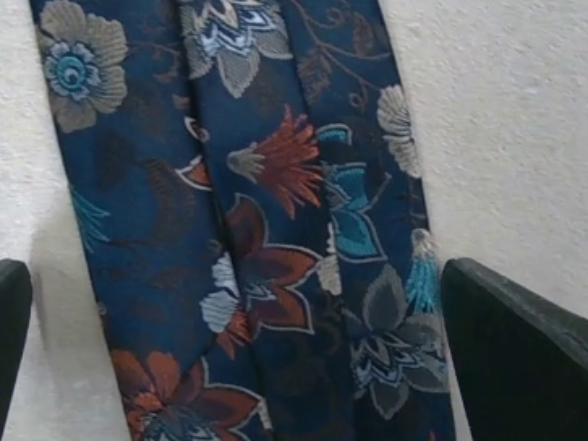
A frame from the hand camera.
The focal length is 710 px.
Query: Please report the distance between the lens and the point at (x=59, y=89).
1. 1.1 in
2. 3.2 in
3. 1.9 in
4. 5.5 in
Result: 4
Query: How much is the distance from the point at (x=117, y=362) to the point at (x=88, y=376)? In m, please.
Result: 0.014 m
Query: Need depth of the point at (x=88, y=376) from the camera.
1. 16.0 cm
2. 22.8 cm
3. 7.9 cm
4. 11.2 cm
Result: 1
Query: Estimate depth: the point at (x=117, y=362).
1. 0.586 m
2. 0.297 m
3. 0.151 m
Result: 3
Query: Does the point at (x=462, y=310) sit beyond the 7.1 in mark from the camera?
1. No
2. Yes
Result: 1
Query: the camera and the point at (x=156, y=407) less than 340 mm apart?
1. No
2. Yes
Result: 2
